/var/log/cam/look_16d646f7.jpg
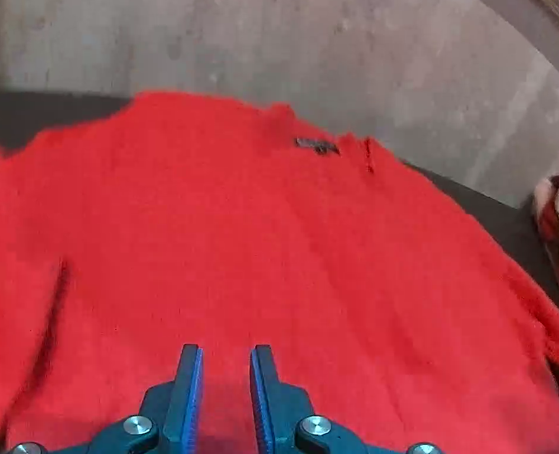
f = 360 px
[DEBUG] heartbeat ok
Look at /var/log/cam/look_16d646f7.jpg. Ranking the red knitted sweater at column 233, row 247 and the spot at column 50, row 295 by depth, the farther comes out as the red knitted sweater at column 233, row 247.
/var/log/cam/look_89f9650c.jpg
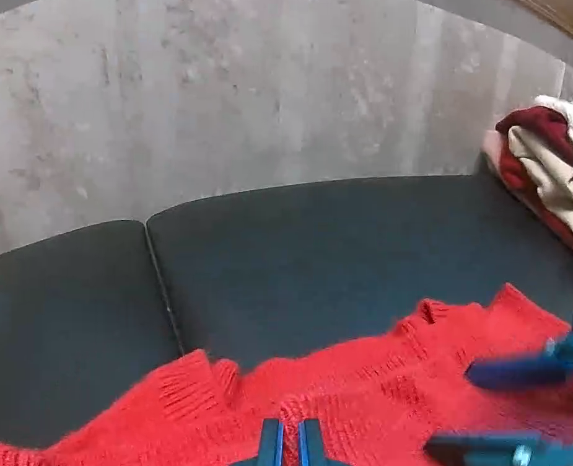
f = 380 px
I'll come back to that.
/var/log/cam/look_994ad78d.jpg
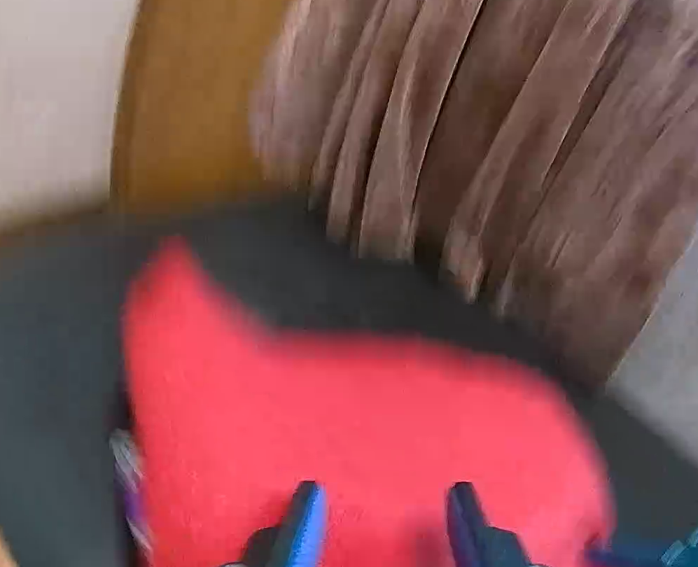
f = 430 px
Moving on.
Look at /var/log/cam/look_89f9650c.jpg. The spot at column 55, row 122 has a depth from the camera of 31.9 centimeters.
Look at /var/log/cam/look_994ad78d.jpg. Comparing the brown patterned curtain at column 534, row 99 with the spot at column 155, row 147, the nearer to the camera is the brown patterned curtain at column 534, row 99.
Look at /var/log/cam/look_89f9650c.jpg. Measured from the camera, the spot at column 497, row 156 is 49.3 centimeters away.
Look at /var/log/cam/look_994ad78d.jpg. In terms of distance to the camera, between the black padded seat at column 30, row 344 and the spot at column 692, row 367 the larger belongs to the spot at column 692, row 367.
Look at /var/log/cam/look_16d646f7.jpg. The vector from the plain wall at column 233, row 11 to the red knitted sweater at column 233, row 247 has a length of 24.8 centimeters.
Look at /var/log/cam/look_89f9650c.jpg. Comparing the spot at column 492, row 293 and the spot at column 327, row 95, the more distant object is the spot at column 327, row 95.
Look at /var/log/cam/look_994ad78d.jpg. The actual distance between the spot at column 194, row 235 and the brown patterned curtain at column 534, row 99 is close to 34.3 centimeters.
